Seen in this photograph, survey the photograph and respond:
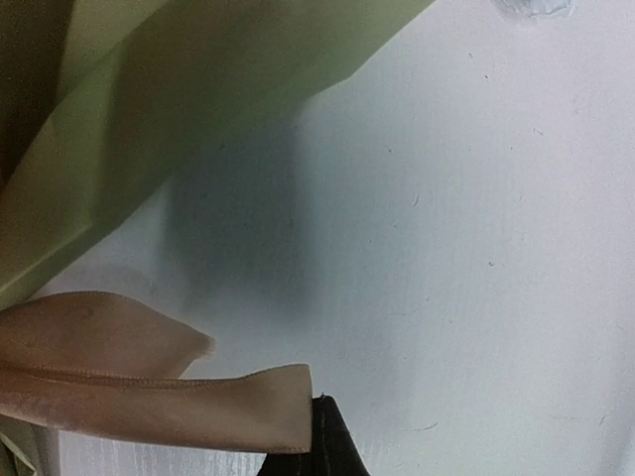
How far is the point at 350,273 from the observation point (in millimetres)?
119

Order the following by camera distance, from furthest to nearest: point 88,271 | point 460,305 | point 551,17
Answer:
1. point 551,17
2. point 460,305
3. point 88,271

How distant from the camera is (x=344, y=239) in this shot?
0.390 feet

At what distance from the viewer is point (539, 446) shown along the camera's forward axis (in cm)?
13.3

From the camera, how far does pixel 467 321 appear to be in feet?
0.415

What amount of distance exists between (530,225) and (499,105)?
5.8cm

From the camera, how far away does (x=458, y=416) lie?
0.124 m

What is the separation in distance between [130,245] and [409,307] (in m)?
0.102

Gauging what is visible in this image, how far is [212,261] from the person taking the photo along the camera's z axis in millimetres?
110

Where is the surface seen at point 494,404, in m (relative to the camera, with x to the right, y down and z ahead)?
(0.084, 0.075, 0.128)

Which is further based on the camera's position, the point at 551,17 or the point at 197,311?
the point at 551,17

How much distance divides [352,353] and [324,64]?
109 millimetres

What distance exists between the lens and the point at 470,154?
0.132m

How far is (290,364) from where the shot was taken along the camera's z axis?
0.370 feet

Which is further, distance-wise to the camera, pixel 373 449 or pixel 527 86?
pixel 527 86

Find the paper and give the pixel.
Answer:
(149, 119)

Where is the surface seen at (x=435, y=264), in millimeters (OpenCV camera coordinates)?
(48, 10, 125)

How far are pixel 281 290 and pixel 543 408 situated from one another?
150mm
